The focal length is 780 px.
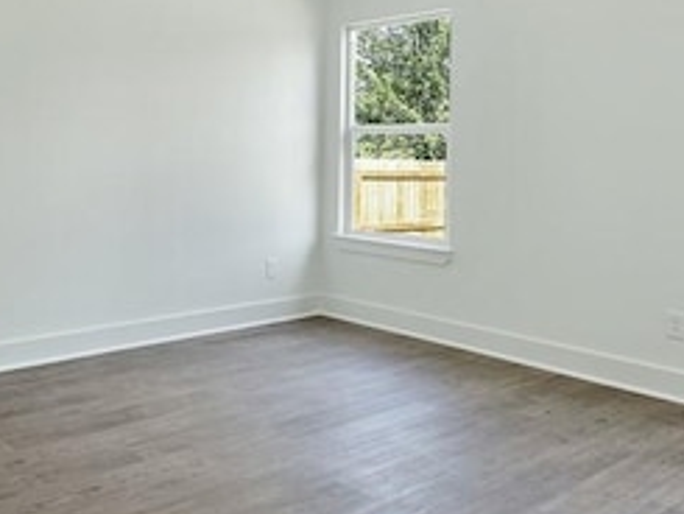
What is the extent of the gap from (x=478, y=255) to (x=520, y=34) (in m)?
1.31

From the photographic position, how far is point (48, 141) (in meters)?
4.06

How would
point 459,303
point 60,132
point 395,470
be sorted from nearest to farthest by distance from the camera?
point 395,470, point 60,132, point 459,303

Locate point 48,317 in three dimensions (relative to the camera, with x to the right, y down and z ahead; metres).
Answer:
(-1.64, 0.34, 4.19)

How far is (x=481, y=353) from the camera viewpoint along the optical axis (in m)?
4.92

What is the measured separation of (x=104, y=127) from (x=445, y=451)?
250 centimetres

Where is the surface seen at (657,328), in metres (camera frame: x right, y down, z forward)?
(1.50, 0.31, 4.30)

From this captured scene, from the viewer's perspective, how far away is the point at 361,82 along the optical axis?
559 cm

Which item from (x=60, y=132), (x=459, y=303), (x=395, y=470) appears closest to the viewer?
(x=395, y=470)

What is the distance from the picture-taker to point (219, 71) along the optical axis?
4.92 m

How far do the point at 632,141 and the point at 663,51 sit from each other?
464mm

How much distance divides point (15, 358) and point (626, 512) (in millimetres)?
2898

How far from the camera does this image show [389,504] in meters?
2.87

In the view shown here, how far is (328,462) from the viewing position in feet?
10.4

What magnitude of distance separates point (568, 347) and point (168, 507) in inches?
104

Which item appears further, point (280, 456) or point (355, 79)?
point (355, 79)

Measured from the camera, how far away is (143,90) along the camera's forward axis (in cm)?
449

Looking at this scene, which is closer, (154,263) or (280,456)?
(280,456)

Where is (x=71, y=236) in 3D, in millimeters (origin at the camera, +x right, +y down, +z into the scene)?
(-1542, -115, 4225)

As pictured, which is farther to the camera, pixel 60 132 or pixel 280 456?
pixel 60 132

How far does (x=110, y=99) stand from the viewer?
170 inches

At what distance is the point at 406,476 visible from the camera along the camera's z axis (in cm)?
311

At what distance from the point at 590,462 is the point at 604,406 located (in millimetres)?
767
